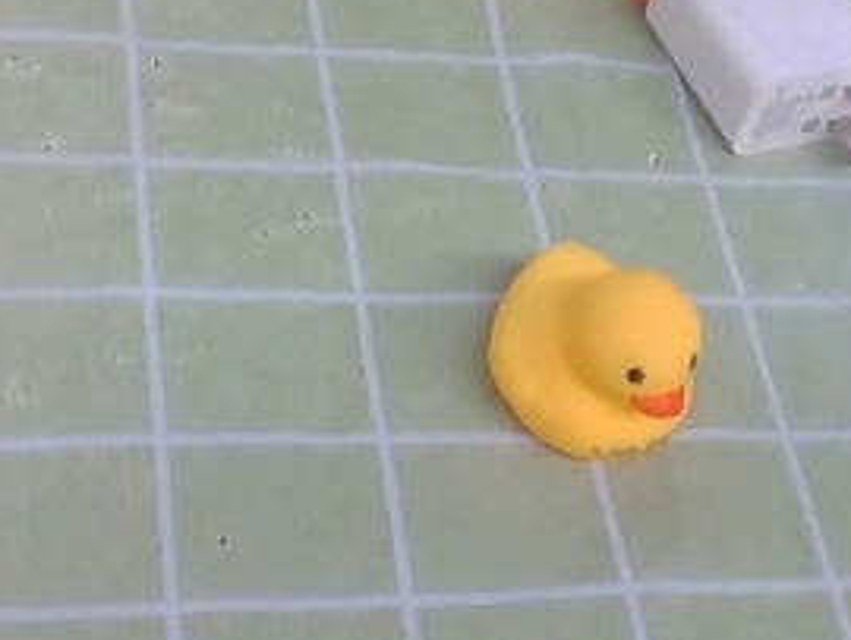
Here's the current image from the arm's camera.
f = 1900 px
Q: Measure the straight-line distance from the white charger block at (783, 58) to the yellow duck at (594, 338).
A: About 0.120 m.
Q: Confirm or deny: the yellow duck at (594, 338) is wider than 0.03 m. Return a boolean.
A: True
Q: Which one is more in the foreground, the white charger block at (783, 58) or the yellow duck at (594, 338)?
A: The yellow duck.
